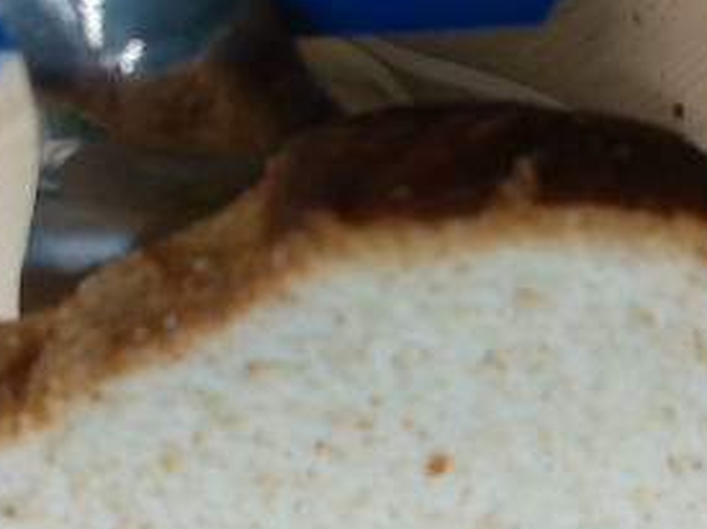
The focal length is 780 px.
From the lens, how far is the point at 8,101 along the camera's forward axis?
4.55 inches

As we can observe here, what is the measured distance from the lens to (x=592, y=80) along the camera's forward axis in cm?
12.4

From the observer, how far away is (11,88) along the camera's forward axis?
0.115 meters

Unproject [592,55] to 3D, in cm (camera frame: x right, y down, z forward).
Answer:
(3.8, -3.3, 12.2)

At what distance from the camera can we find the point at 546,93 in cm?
12.4

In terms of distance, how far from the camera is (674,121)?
0.130m

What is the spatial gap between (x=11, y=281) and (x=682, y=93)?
0.112m

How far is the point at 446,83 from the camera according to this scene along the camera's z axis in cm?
11.2

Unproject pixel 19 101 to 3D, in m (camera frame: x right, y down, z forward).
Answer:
(-0.048, -0.024, 0.116)

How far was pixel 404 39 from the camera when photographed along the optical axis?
0.380 feet

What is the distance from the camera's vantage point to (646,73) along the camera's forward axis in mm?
125

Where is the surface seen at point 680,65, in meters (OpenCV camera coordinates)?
(0.053, -0.032, 0.125)

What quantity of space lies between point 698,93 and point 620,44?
17 mm

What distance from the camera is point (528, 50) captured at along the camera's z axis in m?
0.120
